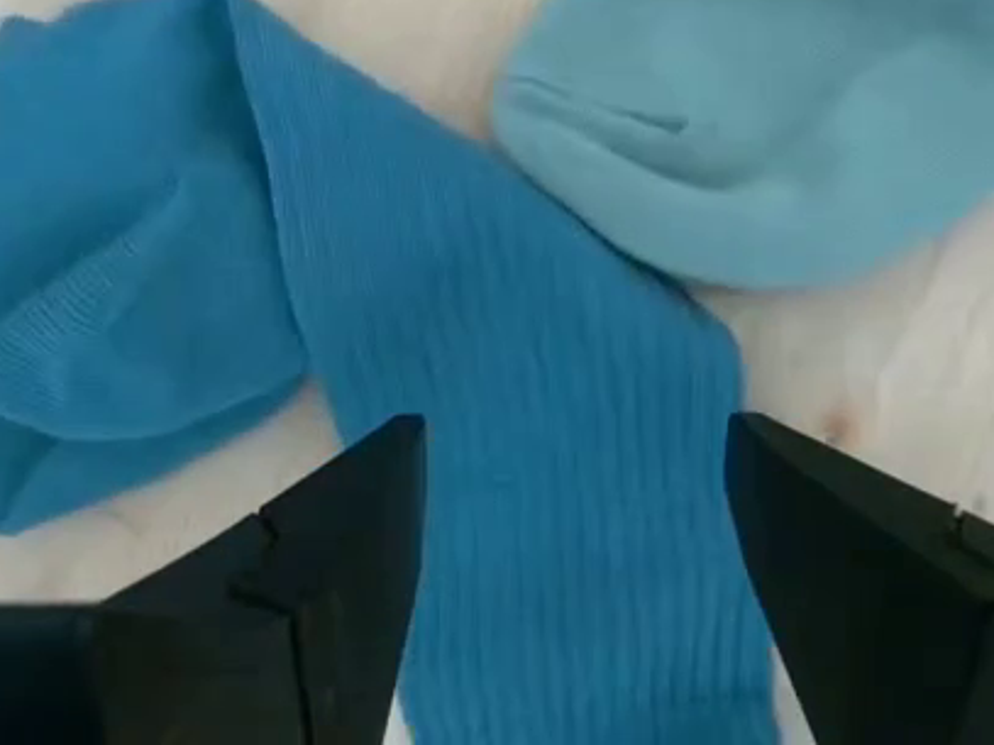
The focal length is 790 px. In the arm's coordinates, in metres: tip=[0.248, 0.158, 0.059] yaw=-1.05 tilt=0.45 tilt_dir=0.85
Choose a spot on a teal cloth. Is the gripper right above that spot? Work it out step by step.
Teal cloth: at (443, 404)
Going straight down, the gripper lands at: (586, 420)
Offset right in the image ≈ -0.027 m
Offset up in the image ≈ 0.003 m
Image right, in the arm's axes = (cos(yaw), sin(yaw)) = (cos(-1.05), sin(-1.05)) = (0.498, -0.867)
Image up, in the arm's axes = (-sin(yaw), cos(yaw)) = (0.867, 0.498)
Move = offset right × image right + offset up × image up = -0.027 × (0.498, -0.867) + 0.003 × (0.867, 0.498) = (-0.011, 0.025) m
Target = tip + move = (0.248, 0.158) + (-0.011, 0.025) = (0.237, 0.183) m
Length of the move = √((-0.011)² + 0.025²) = 0.027 m
Lined up (within 0.02 m)? 0.027 ≥ 0.02, so no
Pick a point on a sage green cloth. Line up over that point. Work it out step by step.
Sage green cloth: at (860, 64)
Going straight down, the gripper lands at: (586, 420)
Offset right in the image ≈ 0.053 m
Offset up in the image ≈ 0.068 m
Image right, in the arm's axes = (cos(yaw), sin(yaw)) = (cos(-1.05), sin(-1.05)) = (0.498, -0.867)
Image up, in the arm's axes = (-sin(yaw), cos(yaw)) = (0.867, 0.498)
Move = offset right × image right + offset up × image up = 0.053 × (0.498, -0.867) + 0.068 × (0.867, 0.498) = (0.085, -0.012) m
Target = tip + move = (0.248, 0.158) + (0.085, -0.012) = (0.333, 0.146) m
Length of the move = √(0.085² + (-0.012)²) = 0.086 m
Lined up to begin with (within 0.02 m)? 0.086 ≥ 0.02, so no
